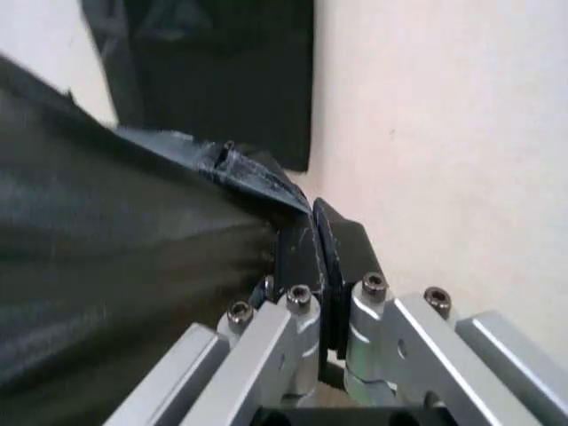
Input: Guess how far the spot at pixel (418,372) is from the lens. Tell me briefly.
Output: The spot at pixel (418,372) appears at a camera distance of 6.9 centimeters.
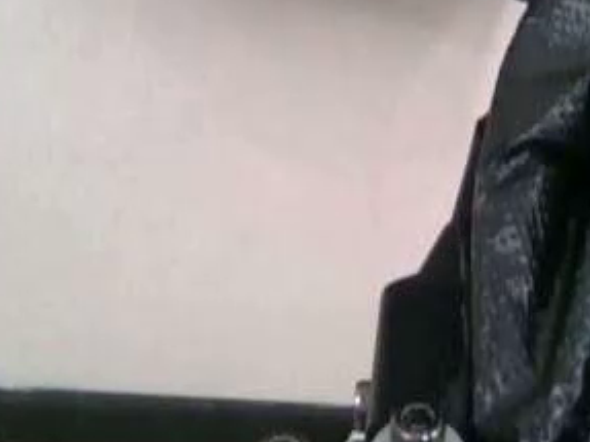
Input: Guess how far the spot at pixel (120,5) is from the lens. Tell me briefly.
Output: The spot at pixel (120,5) appears at a camera distance of 45.7 centimeters.
